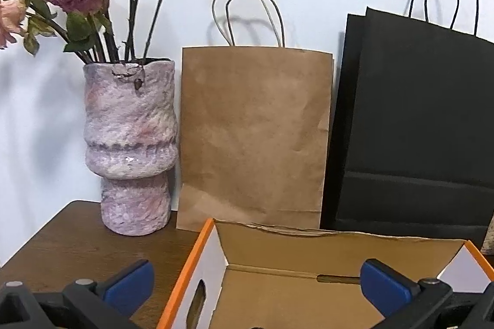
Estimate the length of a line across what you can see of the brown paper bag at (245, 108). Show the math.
Physical size ≈ 20.3 cm
Opposite edges: (181, 106), (329, 111)
Apparent size = √((329 − 181)² + (111 − 106)²) = 148 px
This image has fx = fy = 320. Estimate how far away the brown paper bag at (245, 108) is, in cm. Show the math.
Depth = focal length × physical size ÷ apparent size = 320 × 20.3 ÷ 148 = 43.9 cm
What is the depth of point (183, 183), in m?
0.470
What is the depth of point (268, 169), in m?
0.428
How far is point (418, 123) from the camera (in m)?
0.357
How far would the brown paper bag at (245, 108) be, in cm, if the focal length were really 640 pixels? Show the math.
Depth = focal length × physical size ÷ apparent size = 640 × 20.3 ÷ 148 = 87.8 cm
